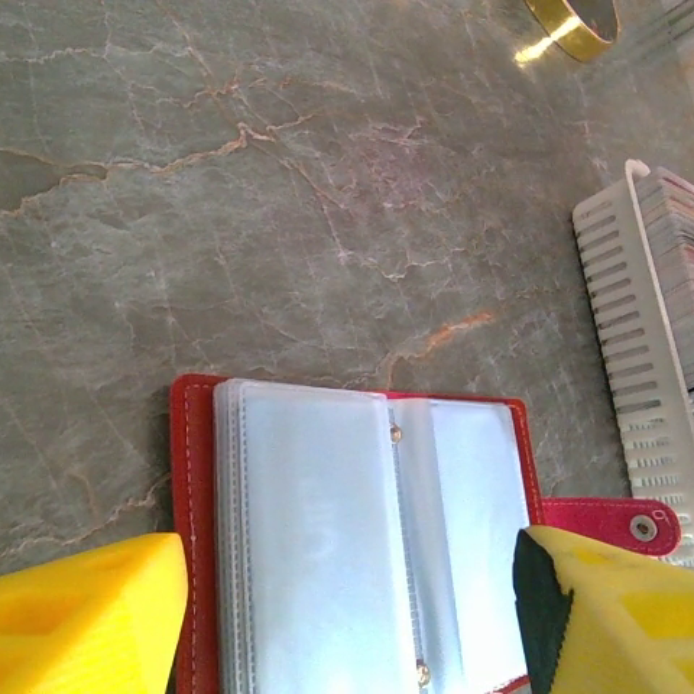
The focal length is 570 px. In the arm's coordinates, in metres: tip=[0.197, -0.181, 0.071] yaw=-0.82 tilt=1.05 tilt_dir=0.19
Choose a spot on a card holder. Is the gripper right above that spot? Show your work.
Card holder: at (363, 551)
Going straight down, the gripper lands at: (191, 563)
Offset right in the image ≈ 0.050 m
Offset up in the image ≈ 0.004 m
Image right, in the arm's axes = (cos(yaw), sin(yaw)) = (cos(-0.82), sin(-0.82)) = (0.682, -0.731)
Image up, in the arm's axes = (-sin(yaw), cos(yaw)) = (0.731, 0.682)
Move = offset right × image right + offset up × image up = 0.050 × (0.682, -0.731) + 0.004 × (0.731, 0.682) = (0.037, -0.034) m
Goal = tip + move = (0.197, -0.181) + (0.037, -0.034) = (0.234, -0.215) m
Distance to move = √(0.037² + (-0.034)²) = 0.050 m
Lined up (within 0.02 m)? 0.050 ≥ 0.02, so no
